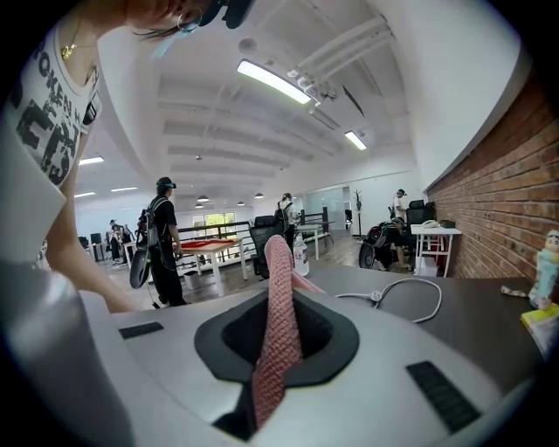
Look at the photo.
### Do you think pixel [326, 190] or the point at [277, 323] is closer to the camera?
The point at [277, 323] is in front.

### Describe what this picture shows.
A wide-angle view from a gripper shows a pink textured item in front of the camera, with a table, a brick wall and several people in a bright, open room behind it.

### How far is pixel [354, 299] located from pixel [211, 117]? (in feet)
Looks like 12.6 feet.

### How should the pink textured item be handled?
Hold it gently but securely, and keep it clear of the white cable.

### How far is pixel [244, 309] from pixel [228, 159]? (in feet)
roughly 17.0 feet

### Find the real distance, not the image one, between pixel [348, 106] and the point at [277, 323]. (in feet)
They're about 9.7 feet apart.

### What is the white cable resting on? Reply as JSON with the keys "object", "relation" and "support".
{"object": "white cable", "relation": "on", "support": "dark tabletop"}

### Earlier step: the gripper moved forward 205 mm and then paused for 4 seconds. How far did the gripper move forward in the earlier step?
205 mm

